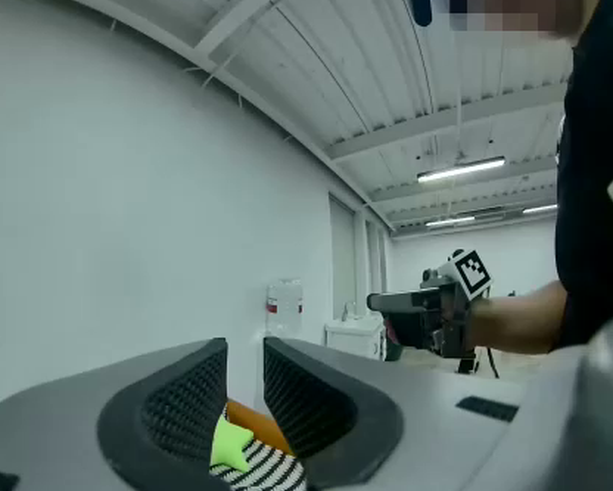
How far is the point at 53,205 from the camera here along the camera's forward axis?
0.523 meters

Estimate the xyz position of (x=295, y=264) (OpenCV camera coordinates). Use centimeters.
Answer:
(-9.6, 17.4, 203.7)

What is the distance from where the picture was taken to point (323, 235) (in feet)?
8.654

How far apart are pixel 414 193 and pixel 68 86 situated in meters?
4.516

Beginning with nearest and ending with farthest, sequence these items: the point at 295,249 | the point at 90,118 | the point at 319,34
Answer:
the point at 90,118, the point at 319,34, the point at 295,249

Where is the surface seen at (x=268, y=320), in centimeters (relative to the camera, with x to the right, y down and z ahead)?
(-25.8, 55.7, 159.9)

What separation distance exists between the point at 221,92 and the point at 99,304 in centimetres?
174.6

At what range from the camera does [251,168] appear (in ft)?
5.489

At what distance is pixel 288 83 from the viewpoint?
1702mm

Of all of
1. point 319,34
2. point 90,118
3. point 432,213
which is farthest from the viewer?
point 432,213

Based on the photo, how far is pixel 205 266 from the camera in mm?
1206

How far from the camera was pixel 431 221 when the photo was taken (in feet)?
18.243

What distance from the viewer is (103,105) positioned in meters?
0.696

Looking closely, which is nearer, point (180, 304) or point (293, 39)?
point (180, 304)

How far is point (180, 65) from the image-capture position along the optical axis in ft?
3.718

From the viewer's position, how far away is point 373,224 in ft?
16.038

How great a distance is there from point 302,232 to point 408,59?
183.7cm

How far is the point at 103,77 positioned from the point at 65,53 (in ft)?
0.884

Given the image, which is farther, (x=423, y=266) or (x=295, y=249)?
(x=423, y=266)

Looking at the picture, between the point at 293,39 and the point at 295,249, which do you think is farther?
the point at 295,249

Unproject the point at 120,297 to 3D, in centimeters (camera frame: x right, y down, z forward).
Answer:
(-81.3, 25.7, 76.4)

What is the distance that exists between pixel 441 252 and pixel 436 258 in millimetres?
185

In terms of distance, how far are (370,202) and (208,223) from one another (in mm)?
3477
